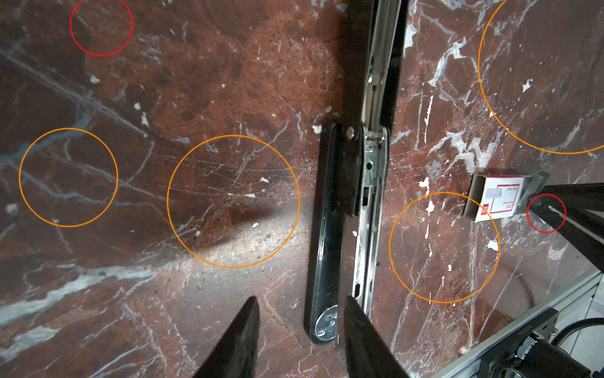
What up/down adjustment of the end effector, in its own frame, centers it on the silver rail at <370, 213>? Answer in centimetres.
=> up by 1.9
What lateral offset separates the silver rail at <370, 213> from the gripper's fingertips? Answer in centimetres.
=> right by 4.3
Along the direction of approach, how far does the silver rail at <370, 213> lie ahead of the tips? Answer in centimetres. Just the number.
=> 4.4
